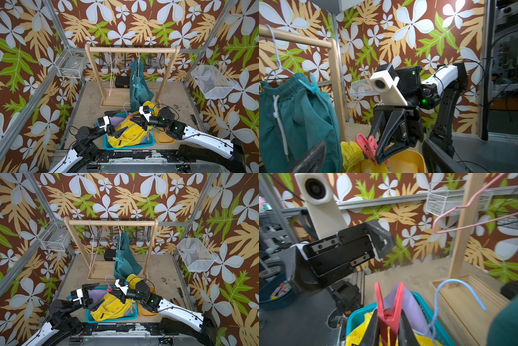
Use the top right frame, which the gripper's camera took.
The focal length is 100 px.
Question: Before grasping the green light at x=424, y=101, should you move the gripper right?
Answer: Yes

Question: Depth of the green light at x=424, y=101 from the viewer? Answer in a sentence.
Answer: The depth of the green light at x=424, y=101 is 27.5 cm.

